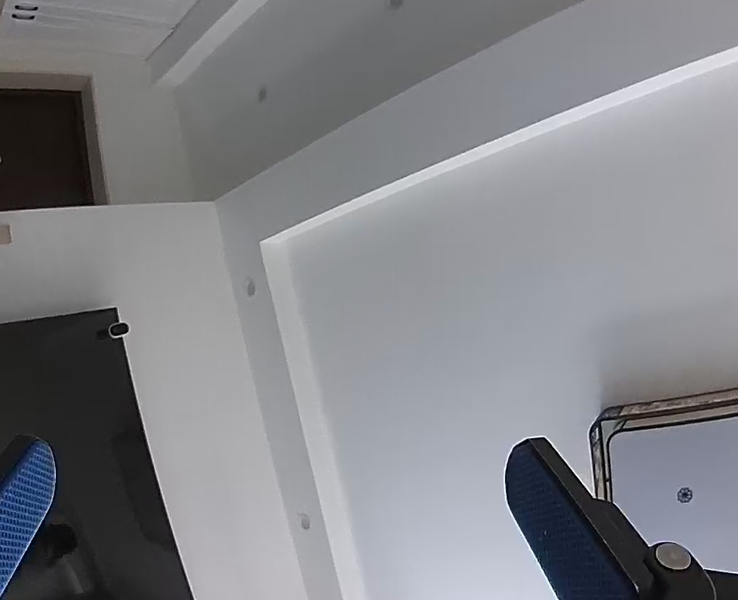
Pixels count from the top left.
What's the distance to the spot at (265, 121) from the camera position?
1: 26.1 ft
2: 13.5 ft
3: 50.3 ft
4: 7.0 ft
4
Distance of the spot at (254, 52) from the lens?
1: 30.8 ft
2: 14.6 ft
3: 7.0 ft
3
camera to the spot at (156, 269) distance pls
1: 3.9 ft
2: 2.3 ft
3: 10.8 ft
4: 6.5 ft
4
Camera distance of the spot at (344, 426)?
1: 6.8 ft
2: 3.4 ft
1
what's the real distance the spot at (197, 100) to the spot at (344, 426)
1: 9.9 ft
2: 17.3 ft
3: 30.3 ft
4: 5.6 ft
4
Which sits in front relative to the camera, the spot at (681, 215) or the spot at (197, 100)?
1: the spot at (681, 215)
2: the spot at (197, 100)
1
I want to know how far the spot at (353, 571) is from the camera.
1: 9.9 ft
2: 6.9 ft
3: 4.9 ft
2
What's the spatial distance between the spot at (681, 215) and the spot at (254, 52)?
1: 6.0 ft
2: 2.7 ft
1
